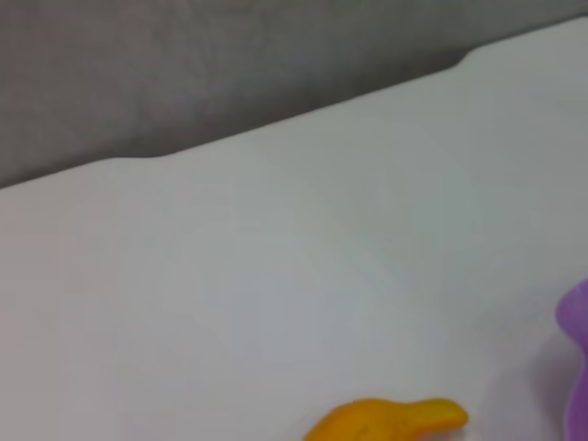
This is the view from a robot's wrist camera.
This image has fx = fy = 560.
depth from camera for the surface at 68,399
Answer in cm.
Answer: Roughly 29.8 centimeters.
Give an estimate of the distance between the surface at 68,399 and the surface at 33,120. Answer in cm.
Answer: Roughly 21.6 centimeters.
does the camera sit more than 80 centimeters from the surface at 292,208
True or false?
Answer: False.
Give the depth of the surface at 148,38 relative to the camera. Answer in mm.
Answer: Roughly 405 millimeters.
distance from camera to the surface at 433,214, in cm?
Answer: Roughly 38.7 centimeters.
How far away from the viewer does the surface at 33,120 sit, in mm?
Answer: Roughly 414 millimeters.
